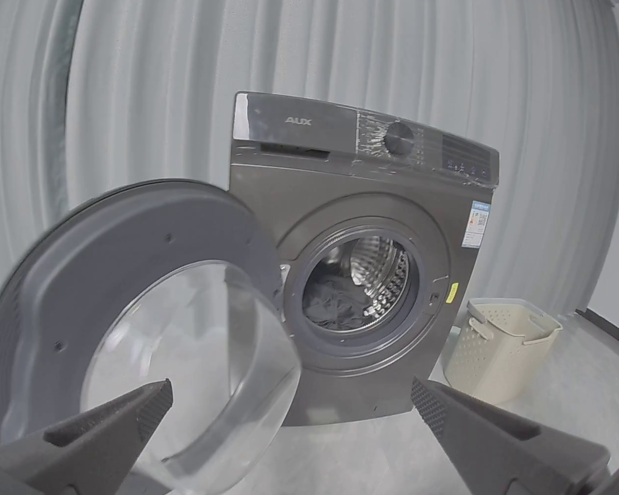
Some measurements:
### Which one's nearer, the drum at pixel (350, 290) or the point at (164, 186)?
The point at (164, 186)

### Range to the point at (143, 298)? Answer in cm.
19.3 centimetres

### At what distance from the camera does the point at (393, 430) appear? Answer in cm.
69.5 centimetres

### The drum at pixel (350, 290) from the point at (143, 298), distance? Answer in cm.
62.4 centimetres

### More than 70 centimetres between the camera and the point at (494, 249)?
Yes

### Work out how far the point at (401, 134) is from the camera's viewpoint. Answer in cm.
43.6 centimetres

